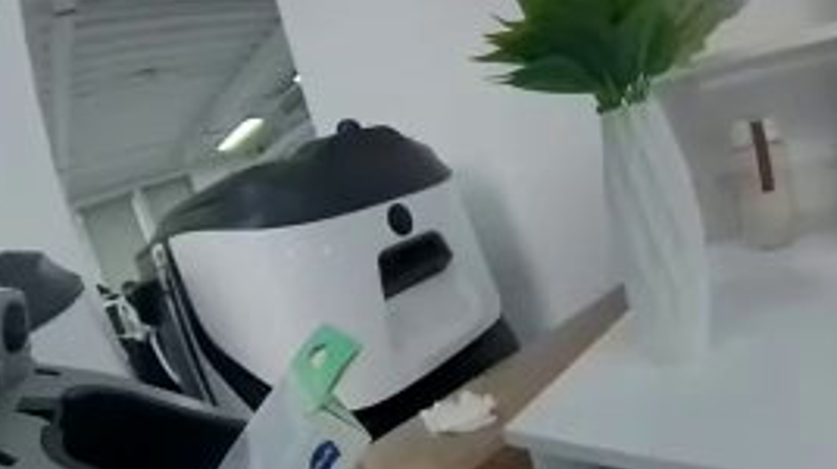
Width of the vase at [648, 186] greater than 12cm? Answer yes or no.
No.

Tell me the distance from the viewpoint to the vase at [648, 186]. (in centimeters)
Roughly 33.1cm.

